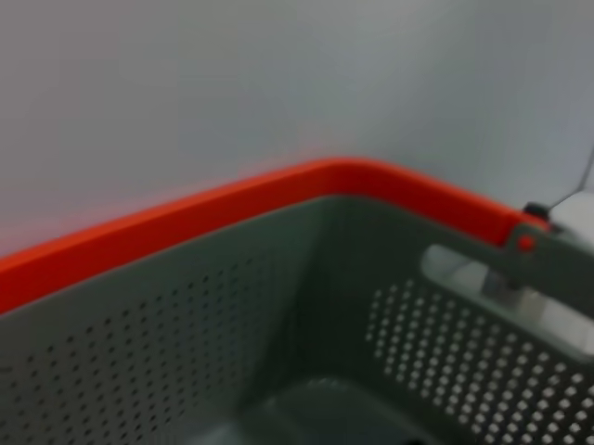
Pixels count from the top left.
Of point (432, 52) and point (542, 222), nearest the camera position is point (542, 222).
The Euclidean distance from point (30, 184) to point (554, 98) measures 21.0 inches.
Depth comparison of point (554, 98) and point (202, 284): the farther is point (554, 98).
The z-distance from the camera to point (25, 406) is 11.0 inches.
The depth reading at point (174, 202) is 11.9 inches.
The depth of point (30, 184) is 9.7 inches.
